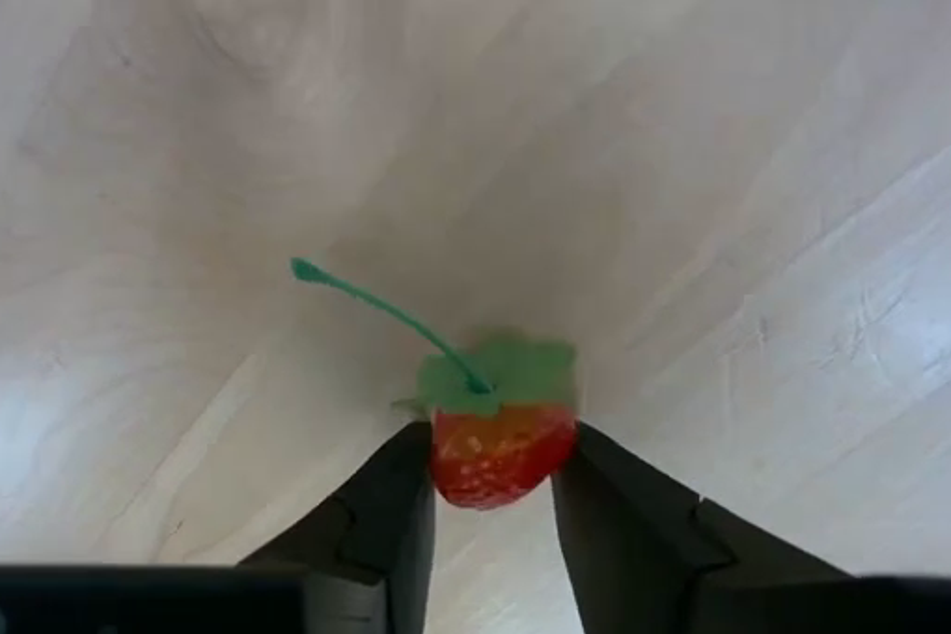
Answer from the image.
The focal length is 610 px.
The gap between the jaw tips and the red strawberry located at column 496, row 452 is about 10 mm.
